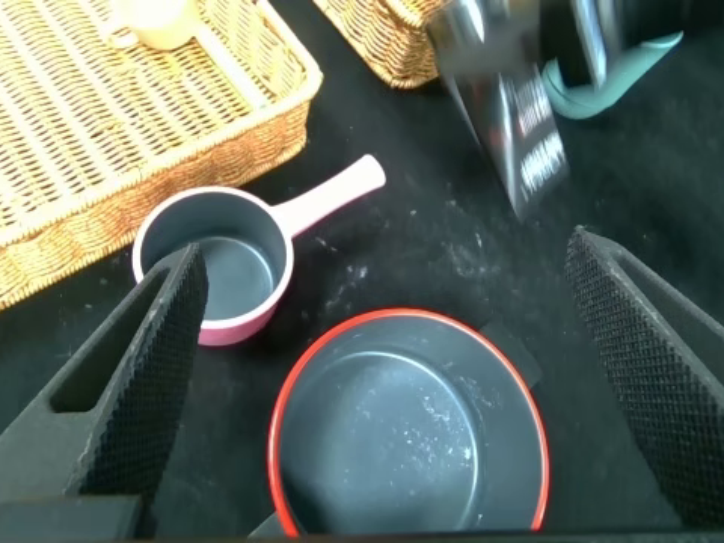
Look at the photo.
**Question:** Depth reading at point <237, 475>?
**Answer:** 27.7 cm

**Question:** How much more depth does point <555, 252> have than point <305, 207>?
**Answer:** 10.0 cm

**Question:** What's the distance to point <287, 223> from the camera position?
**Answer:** 29.1 cm

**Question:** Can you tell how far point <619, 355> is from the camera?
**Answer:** 10.5 cm

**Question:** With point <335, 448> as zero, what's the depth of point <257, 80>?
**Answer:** 8.5 cm

